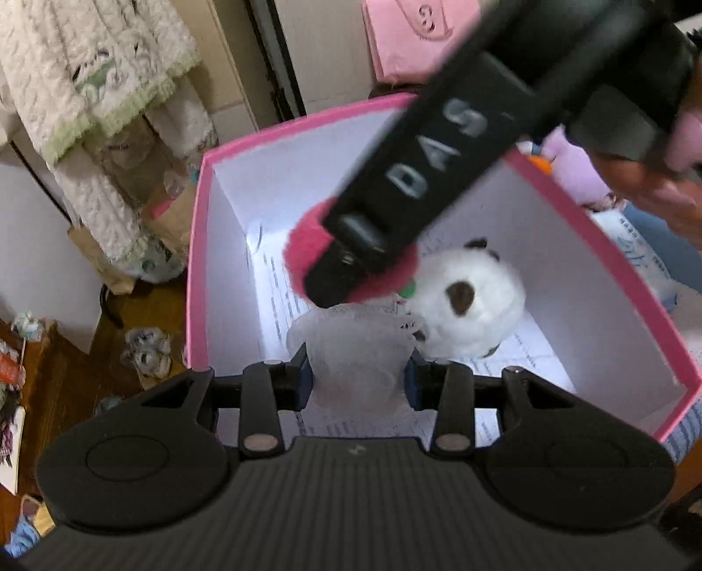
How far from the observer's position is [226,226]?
24.0 centimetres

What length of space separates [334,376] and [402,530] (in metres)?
0.089

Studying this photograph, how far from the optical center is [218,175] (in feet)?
0.806

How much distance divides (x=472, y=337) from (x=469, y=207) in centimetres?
13.6

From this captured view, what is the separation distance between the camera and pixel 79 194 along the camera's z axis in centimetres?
50.0

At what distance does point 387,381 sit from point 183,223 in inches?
34.17

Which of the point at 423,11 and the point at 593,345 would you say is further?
the point at 423,11

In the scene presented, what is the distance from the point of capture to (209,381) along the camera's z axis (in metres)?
0.086

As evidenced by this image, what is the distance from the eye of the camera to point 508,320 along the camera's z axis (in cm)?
17.2

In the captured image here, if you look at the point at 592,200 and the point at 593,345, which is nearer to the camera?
the point at 593,345

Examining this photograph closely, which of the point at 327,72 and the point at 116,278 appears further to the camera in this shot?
the point at 116,278

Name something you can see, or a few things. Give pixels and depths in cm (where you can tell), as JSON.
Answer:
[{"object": "cream knitted garment", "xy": [88, 79]}, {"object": "red plush", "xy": [303, 246]}, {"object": "pink box", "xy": [198, 246], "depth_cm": 17.1}]

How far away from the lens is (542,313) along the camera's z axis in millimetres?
202

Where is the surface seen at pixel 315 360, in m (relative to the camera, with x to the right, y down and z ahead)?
(-0.016, 0.036, 0.127)

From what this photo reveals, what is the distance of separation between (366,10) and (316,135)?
69.9 cm

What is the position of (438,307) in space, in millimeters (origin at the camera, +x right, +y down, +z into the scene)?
(44, 19, 170)

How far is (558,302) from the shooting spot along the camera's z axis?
0.180 metres

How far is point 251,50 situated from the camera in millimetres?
888
